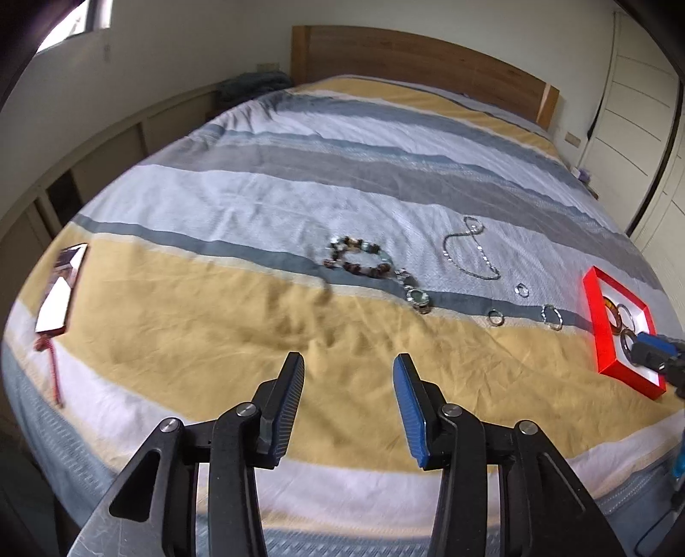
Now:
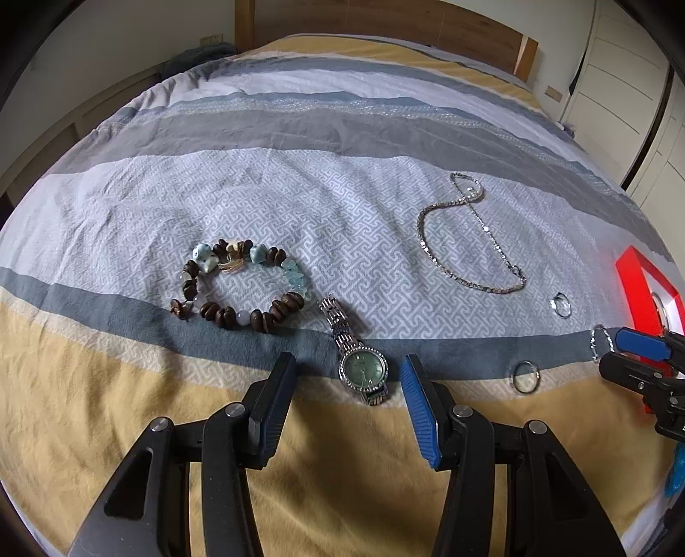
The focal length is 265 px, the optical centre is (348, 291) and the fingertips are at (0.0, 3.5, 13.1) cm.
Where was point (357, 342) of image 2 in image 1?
[414, 288]
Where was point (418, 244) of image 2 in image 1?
[442, 252]
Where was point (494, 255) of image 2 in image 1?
[482, 261]
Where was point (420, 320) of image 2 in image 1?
[442, 283]
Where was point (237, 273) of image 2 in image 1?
[355, 253]
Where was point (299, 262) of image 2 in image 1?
[386, 253]
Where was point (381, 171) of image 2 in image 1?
[423, 212]
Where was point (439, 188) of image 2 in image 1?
[456, 225]
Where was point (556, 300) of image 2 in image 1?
[519, 287]
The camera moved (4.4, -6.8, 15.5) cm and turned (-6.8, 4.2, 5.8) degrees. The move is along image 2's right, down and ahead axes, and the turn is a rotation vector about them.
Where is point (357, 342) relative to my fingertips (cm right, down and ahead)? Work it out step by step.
In image 1: (414, 288)
Lens distortion: small
With the camera's turn undone = (414, 288) rotated by (6.8, -4.2, -5.8) degrees = (392, 251)
Parallax in y = 251 − 342 = -91 px
Pixels from centre = 251 − 291 = -40 px
Depth = (focal length × move down − pixels from centre × move ahead) ÷ parallax = (265 × (-6.8) − (-40) × 15.5) ÷ (-91) = (-1802 − (-620)) ÷ (-91) = -1182 ÷ (-91) = 13.0 cm
Right of the camera = (x − centre x) × depth ÷ focal length = (357 − 348) × 13.0 ÷ 265 = 0.4 cm
Down from the camera = (y − centre y) × depth ÷ focal length = (342 − 291) × 13.0 ÷ 265 = 2.5 cm
From the fingertips = (right, down, depth) − fingertips = (0.4, 2.5, 13.0) − (0.0, 3.5, 13.1) = (0.4, -1.0, -0.1) cm
Is that point where the fingertips would close? yes
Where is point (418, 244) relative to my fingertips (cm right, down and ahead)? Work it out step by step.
In image 1: (442, 252)
Lens distortion: too large to triangulate
Depth ≈ 16.4 cm
Right of the camera ≈ 4.5 cm
Down from the camera ≈ -3.0 cm
From the fingertips = (right, down, depth) − fingertips = (4.5, -3.0, 16.4) − (0.0, 3.5, 13.1) = (4.5, -6.5, 3.3) cm
Is that point where the fingertips would close? no
